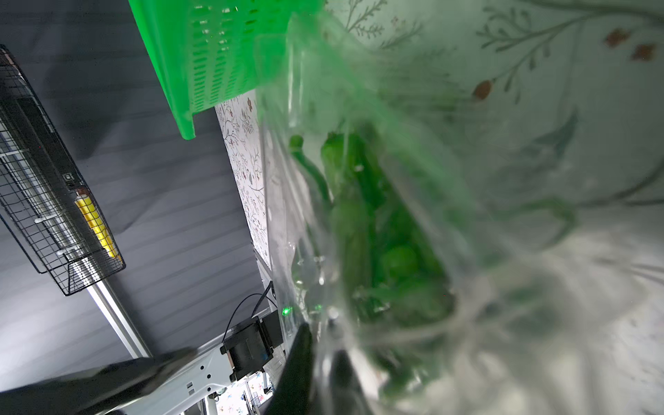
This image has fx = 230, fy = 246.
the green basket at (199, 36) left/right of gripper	Left.
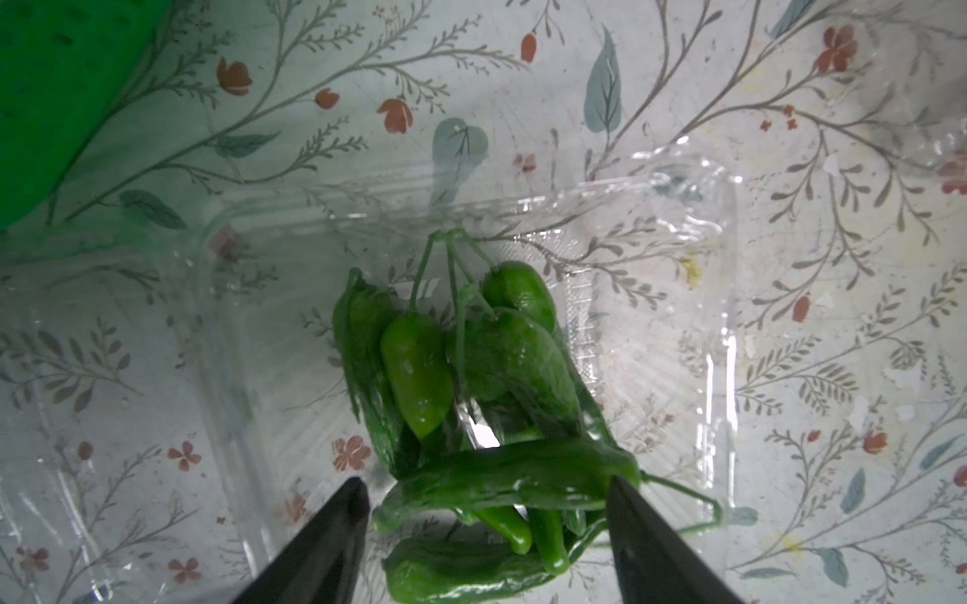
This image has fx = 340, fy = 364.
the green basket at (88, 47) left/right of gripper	Left.
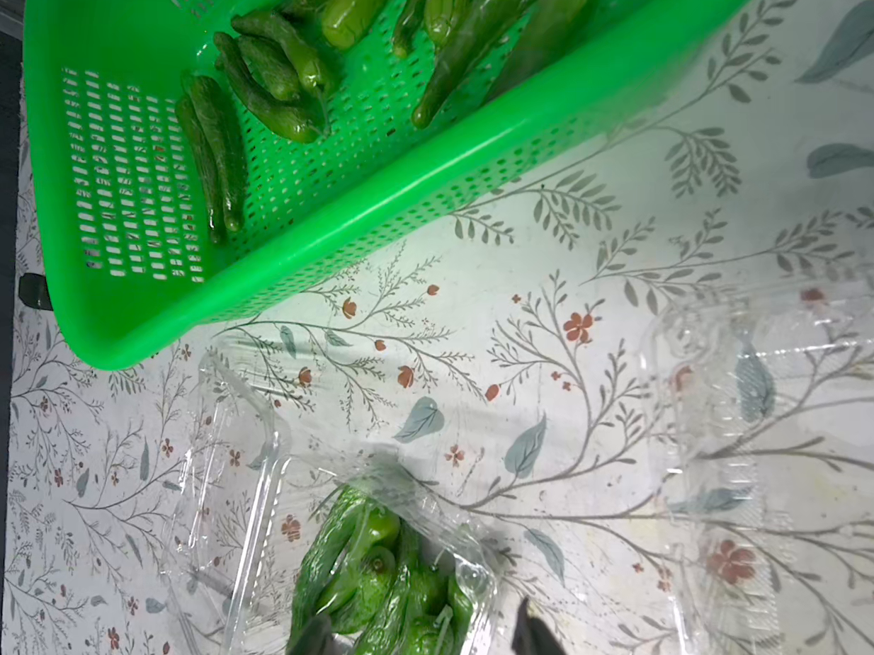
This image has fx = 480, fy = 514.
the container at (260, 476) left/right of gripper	Left.
